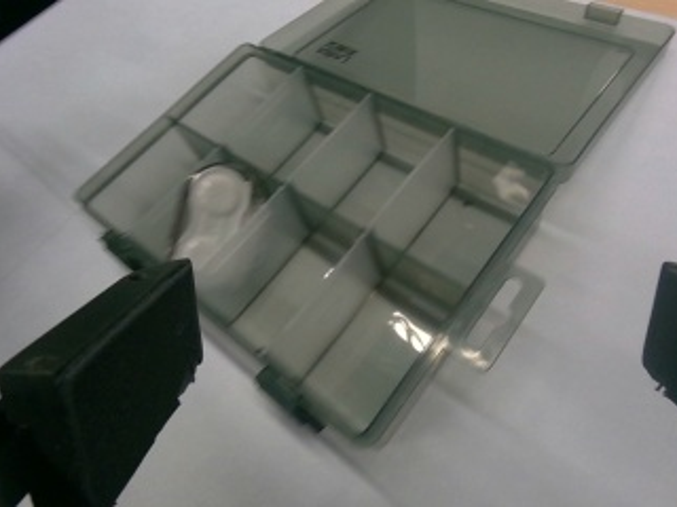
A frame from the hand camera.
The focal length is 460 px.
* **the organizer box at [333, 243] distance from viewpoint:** 23.3 cm
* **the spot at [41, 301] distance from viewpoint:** 27.2 cm
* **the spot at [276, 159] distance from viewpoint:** 26.5 cm
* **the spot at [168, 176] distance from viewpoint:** 27.6 cm
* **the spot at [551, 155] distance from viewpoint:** 23.0 cm
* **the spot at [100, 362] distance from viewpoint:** 6.4 cm
